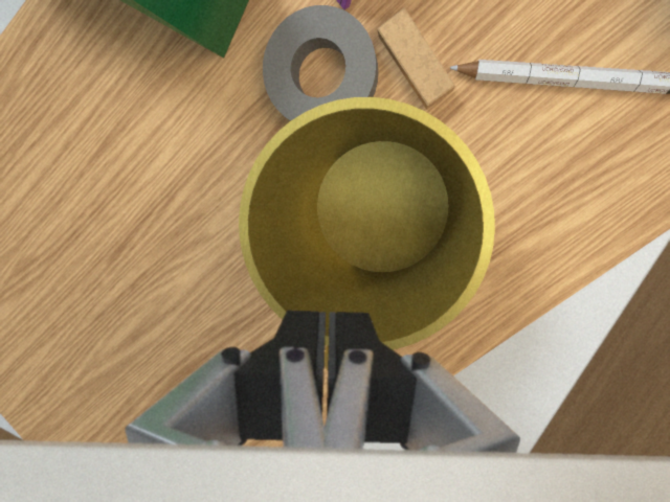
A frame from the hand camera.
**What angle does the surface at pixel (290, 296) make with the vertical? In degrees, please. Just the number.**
0

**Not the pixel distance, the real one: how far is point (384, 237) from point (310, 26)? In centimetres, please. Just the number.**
12.9

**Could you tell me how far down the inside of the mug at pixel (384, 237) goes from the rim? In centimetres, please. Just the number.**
11.4

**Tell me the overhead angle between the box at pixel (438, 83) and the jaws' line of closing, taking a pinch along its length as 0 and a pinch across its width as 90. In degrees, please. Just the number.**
53

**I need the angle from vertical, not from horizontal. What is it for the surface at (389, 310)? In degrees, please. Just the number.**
1

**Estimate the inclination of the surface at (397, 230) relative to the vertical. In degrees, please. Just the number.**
90

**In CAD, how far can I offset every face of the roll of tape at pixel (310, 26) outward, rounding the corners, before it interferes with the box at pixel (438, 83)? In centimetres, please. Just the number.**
0.6

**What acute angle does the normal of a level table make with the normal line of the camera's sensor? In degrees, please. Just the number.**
14

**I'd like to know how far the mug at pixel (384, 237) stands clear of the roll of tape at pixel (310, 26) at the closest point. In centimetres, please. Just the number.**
1.0

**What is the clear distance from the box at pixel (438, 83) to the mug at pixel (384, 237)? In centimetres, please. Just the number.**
1.9

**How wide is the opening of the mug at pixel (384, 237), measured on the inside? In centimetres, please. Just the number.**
8.5

